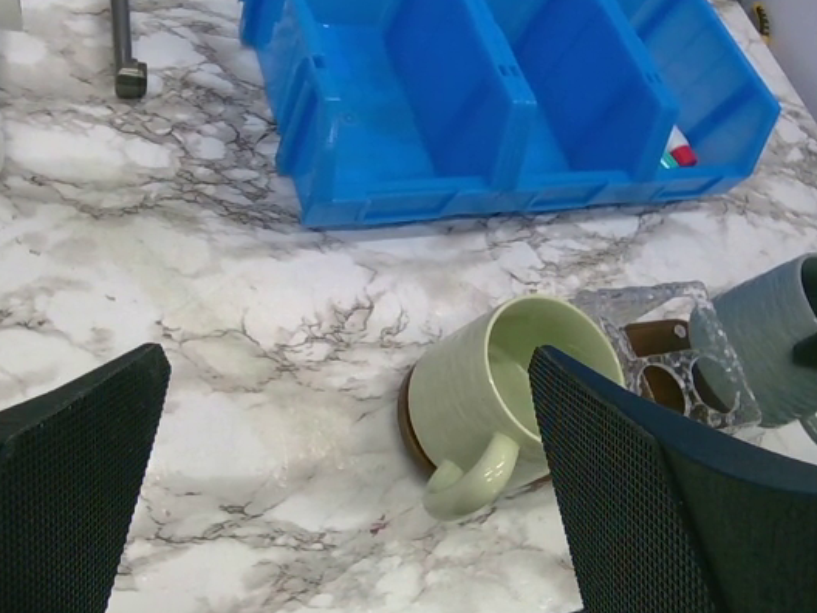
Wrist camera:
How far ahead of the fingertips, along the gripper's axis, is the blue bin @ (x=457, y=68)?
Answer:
35.3 centimeters
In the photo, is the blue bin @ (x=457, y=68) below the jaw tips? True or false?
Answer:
false
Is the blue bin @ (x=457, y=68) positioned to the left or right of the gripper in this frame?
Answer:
right
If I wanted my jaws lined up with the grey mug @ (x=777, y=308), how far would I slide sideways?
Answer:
26.1 centimeters to the right
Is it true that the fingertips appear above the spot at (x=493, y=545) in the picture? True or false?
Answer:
true
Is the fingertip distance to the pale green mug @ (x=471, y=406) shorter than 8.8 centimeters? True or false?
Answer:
false
